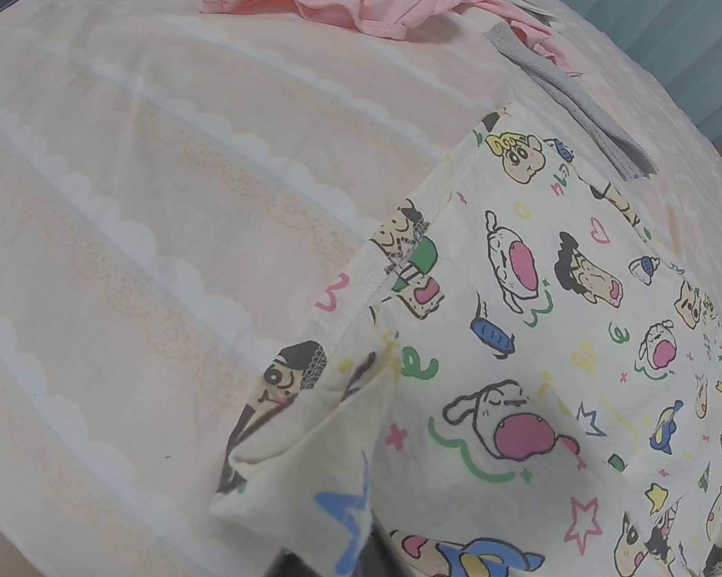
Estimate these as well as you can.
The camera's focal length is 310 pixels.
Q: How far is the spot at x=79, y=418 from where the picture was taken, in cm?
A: 8.7 centimeters
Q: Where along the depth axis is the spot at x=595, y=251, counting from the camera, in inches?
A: 7.6 inches
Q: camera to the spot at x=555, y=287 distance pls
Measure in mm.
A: 168 millimeters
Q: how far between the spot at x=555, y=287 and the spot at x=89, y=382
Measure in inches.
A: 9.5 inches
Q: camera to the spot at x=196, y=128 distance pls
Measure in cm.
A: 15.4 centimeters
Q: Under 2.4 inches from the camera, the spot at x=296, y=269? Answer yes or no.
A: no
